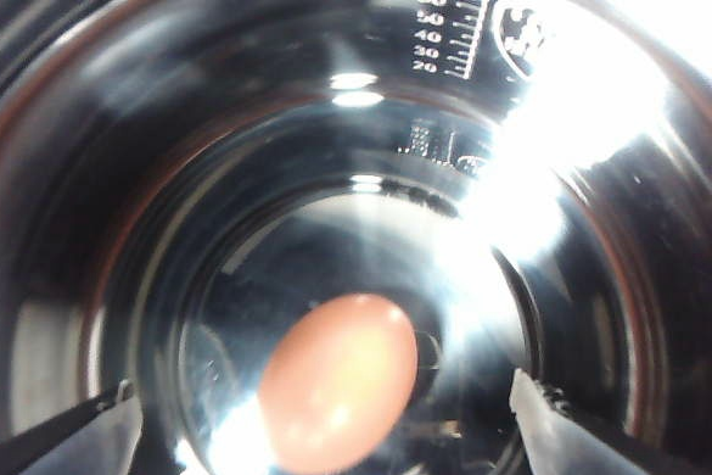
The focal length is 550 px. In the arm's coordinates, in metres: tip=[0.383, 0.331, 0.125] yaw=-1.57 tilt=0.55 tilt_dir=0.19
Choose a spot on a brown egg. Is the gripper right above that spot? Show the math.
Brown egg: pixel (337, 383)
Where the gripper would land: (339, 395)
Offset right in the picture ≈ -0.001 m
Offset up in the picture ≈ 0.004 m
Picture right, in the arm's axes = (cos(yaw), sin(yaw)) = (cos(-1.57), sin(-1.57)) = (0.001, -1.000)
Picture up, in the arm's axes = (-sin(yaw), cos(yaw)) = (1.000, 0.001)
Move = offset right * picture right + offset up * picture up = -0.001 * (0.001, -1.000) + 0.004 * (1.000, 0.001) = (0.004, 0.001) m
Goal = tip + move = (0.383, 0.331) + (0.004, 0.001) = (0.387, 0.332) m
Distance to move = sqrt(0.004^2 + 0.001^2) = 0.004 m
Lined up (within 0.02 m)? 0.004 < 0.02, so yes
